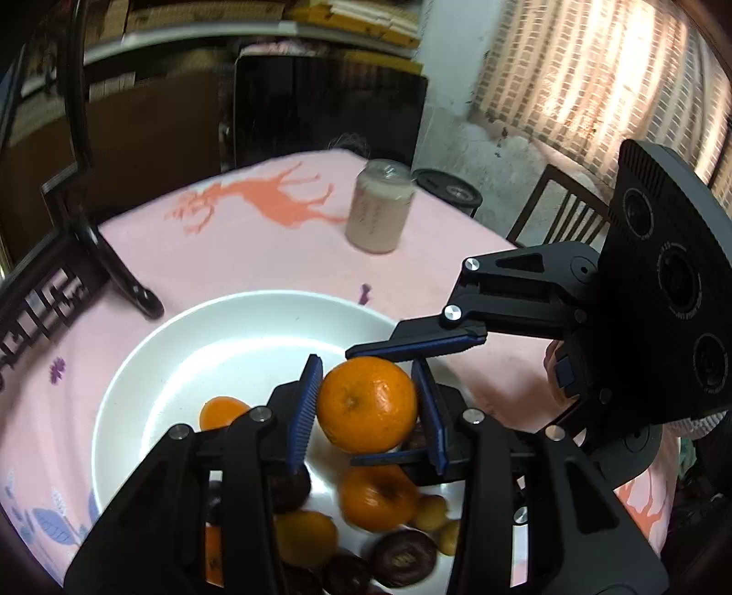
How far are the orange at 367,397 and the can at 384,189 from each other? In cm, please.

21.8 cm.

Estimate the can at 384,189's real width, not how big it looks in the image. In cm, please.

6.0 cm.

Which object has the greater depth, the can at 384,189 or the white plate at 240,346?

The can.

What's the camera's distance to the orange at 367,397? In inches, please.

3.7 in.

